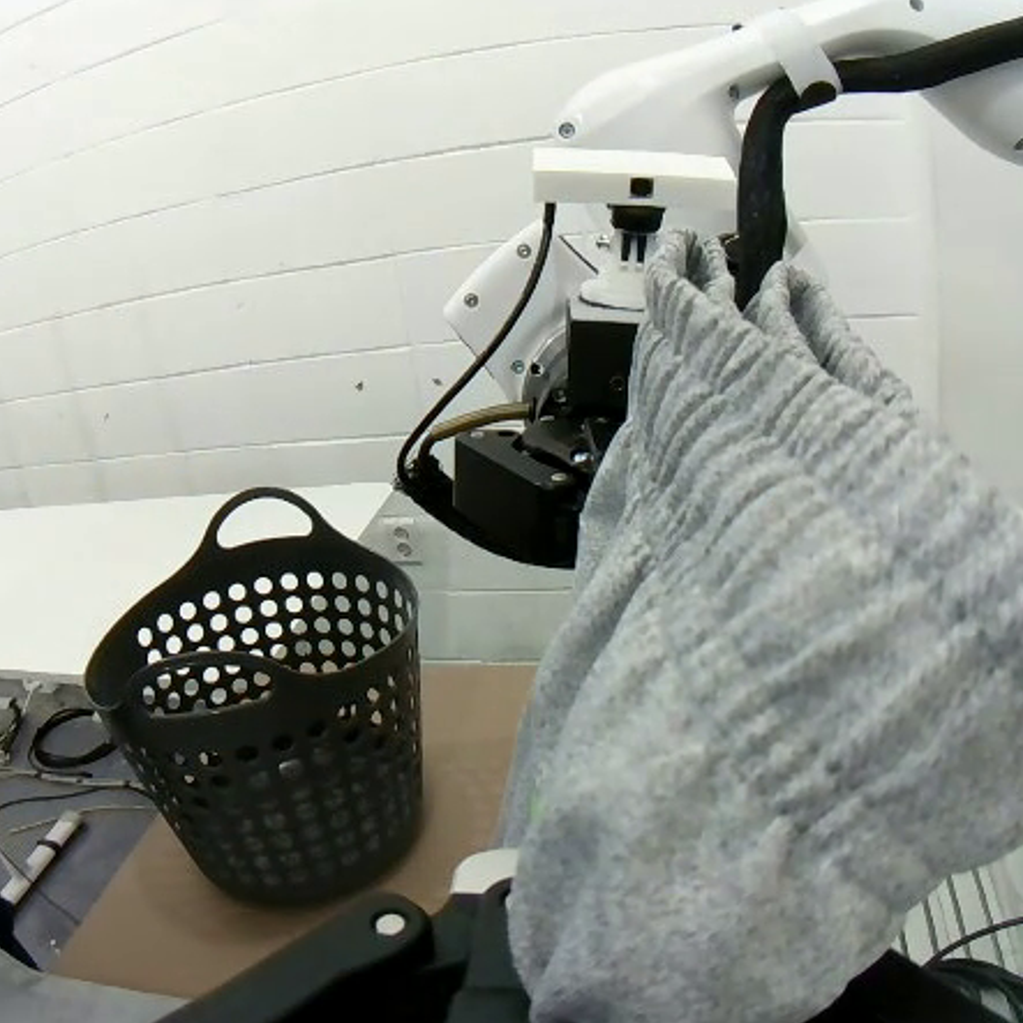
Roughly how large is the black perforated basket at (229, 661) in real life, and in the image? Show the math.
Physical span ~ 27.7 cm
Opposite edges: (158, 588), (416, 826)
Apparent span = sqrt((416 - 158)**2 + (826 - 588)**2) = 351 px
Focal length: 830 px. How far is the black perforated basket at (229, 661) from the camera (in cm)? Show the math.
Distance from the camera = focal length * physical span / apparent span = 830 * 27.7 / 351 = 65.5 cm
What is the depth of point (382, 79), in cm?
153.4
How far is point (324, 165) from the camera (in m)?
1.621
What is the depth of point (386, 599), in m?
0.634
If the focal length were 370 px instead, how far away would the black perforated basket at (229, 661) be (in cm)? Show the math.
Distance from the camera = focal length * physical span / apparent span = 370 * 27.7 / 351 = 29.2 cm
